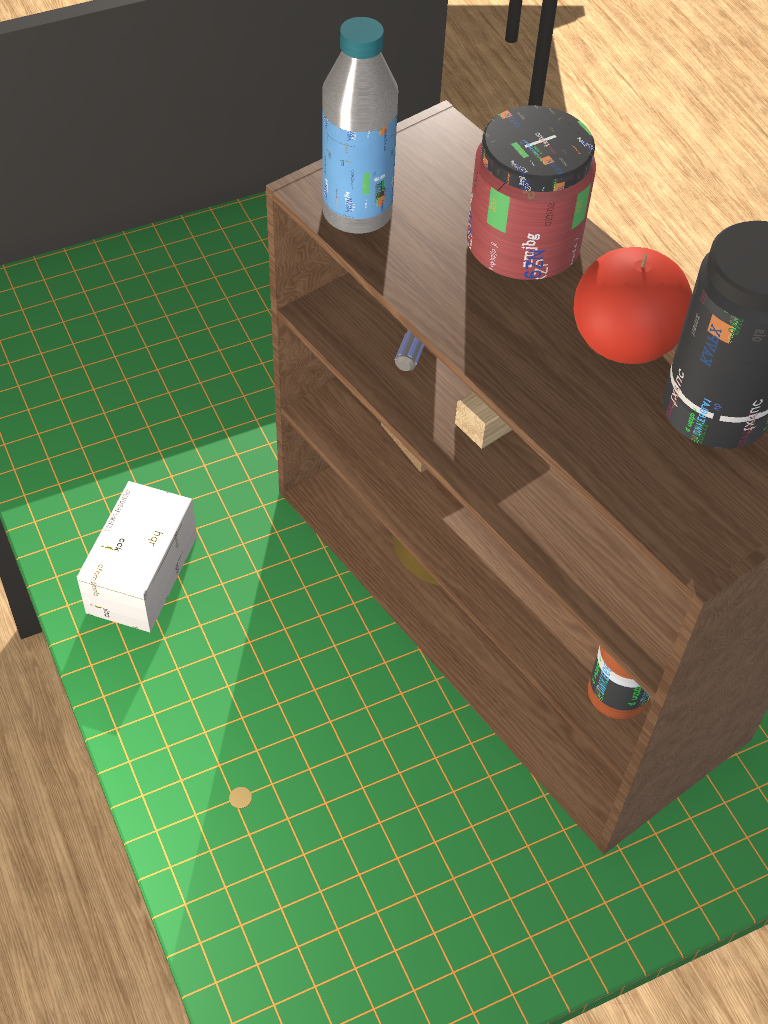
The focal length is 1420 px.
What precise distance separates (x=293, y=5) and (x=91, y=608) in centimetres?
68.9

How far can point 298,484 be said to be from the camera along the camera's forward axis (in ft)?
4.760

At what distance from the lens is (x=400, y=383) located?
1.186 m

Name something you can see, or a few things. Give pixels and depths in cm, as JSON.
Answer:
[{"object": "jar", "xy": [531, 192], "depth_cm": 100.7}, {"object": "box", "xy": [138, 556], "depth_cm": 132.5}]

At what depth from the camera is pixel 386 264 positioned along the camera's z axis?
3.548 feet

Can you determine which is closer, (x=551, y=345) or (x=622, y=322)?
(x=622, y=322)

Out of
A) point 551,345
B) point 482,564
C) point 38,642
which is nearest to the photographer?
point 551,345

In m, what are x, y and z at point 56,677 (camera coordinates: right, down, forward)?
(-0.500, 0.253, 2.176)

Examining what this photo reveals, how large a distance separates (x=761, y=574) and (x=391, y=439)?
18.01 inches

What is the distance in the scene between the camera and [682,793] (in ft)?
4.169

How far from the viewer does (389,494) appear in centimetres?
128.2

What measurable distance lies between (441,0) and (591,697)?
0.871m

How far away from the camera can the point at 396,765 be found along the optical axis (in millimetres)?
1279

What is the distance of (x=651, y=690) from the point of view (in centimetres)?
102.2

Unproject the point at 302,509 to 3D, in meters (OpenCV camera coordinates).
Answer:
(-0.082, -0.003, 1.433)

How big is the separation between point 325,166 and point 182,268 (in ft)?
1.983

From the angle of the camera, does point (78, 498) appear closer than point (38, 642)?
Yes

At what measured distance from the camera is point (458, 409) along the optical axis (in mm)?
1144
